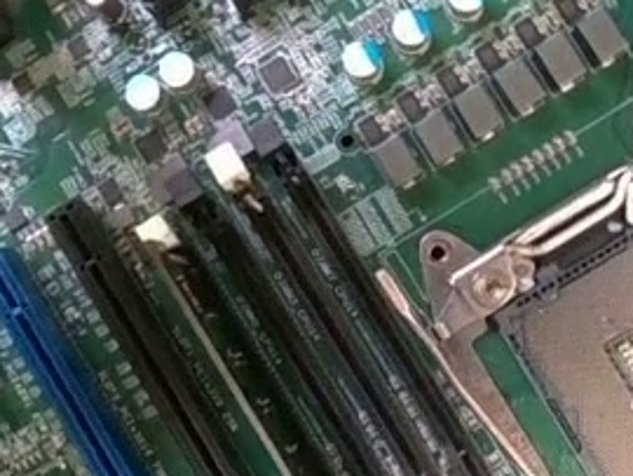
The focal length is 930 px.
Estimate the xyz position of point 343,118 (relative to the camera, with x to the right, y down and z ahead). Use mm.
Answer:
(6, -27, 212)

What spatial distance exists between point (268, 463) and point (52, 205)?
78 mm

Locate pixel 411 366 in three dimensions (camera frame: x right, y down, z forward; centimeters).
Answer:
(2.1, 2.8, 20.2)

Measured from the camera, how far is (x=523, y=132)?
8.18 inches

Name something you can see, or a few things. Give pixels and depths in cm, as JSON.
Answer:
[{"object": "board", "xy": [334, 92], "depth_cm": 21.2}]

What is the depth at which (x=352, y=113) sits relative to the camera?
212 mm

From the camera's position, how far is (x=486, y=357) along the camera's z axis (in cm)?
20.4

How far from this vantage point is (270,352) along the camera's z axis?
0.21 meters

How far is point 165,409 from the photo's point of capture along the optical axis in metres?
0.20

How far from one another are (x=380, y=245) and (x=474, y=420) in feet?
0.15

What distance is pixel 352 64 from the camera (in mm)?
203

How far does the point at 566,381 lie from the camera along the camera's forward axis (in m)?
0.20

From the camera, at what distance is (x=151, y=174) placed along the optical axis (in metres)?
0.21

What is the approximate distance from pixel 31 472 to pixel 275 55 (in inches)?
4.44

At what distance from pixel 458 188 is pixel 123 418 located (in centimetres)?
9.3
